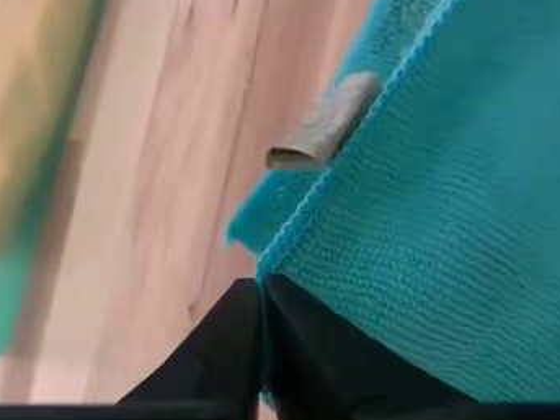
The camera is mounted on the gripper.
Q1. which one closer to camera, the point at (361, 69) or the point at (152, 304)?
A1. the point at (361, 69)

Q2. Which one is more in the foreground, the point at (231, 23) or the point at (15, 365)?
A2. the point at (231, 23)

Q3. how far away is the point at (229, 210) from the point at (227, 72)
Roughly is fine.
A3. approx. 0.06 m

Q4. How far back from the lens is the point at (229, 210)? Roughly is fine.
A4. approx. 0.21 m

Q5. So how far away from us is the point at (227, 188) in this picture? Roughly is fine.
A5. approx. 0.21 m

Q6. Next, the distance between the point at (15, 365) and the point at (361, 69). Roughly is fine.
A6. approx. 0.24 m

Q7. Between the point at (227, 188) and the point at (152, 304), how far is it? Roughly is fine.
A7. approx. 0.06 m

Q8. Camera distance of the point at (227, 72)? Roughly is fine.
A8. approx. 0.22 m

